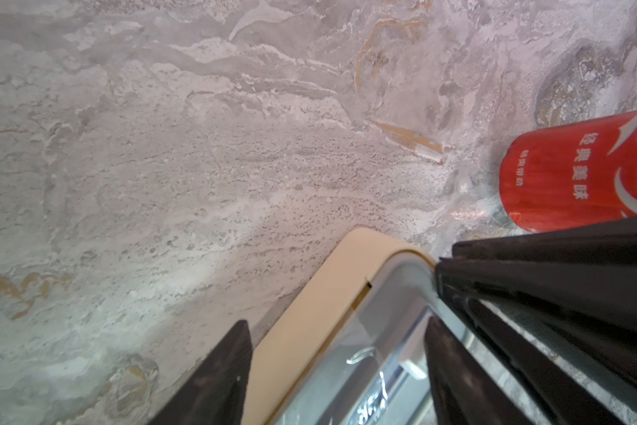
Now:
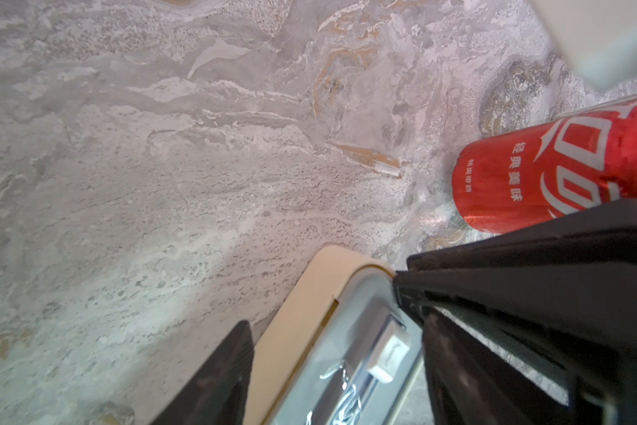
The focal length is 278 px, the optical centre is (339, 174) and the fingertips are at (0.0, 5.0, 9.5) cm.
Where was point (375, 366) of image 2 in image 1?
[407, 359]
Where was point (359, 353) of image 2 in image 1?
[390, 341]
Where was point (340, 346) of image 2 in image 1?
[370, 331]
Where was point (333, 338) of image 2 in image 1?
[364, 323]
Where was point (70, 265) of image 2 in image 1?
[107, 217]
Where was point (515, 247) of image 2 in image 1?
[600, 242]
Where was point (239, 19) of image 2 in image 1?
out of view
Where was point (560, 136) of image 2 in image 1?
out of view
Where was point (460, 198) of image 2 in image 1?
[506, 192]
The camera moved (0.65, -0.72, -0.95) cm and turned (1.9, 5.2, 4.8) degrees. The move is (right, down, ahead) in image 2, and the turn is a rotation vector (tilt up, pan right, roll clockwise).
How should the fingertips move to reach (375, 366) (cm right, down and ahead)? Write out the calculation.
Match in image 1: (407, 359)
Lens distortion: small
Without the rotation = (407, 359) rotated by (-1.9, -5.2, -4.8) degrees = (398, 363)
Disparity in x = 398 − 375 = 23 px
Pixels from centre = 398 − 339 = 59 px
Depth = (focal length × move right − pixels from centre × move ahead) ÷ disparity = (278 × 0.65 − 59 × (-0.95)) ÷ 23 = (180.7 − (-56.05)) ÷ 23 = 236.75 ÷ 23 = 10.3 cm
Right of the camera ≈ 1.4 cm
Down from the camera ≈ 6.7 cm
Offset = (right, down, depth) − fingertips = (1.4, 6.7, 10.3) − (0.0, 5.0, 9.5) = (1.4, 1.7, 0.8) cm
Between the fingers? no
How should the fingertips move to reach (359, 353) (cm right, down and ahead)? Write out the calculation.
Match in image 1: (390, 341)
Lens distortion: small
Without the rotation = (390, 341) rotated by (-1.9, -5.2, -4.8) degrees = (379, 347)
Disparity in x = 379 − 359 = 20 px
Pixels from centre = 379 − 339 = 40 px
Depth = (focal length × move right − pixels from centre × move ahead) ÷ disparity = (278 × 0.65 − 40 × (-0.95)) ÷ 20 = (180.7 − (-38)) ÷ 20 = 218.7 ÷ 20 = 10.9 cm
Right of the camera ≈ 0.8 cm
Down from the camera ≈ 6.6 cm
Offset = (right, down, depth) − fingertips = (0.8, 6.6, 10.9) − (0.0, 5.0, 9.5) = (0.8, 1.6, 1.4) cm
Between the fingers? no
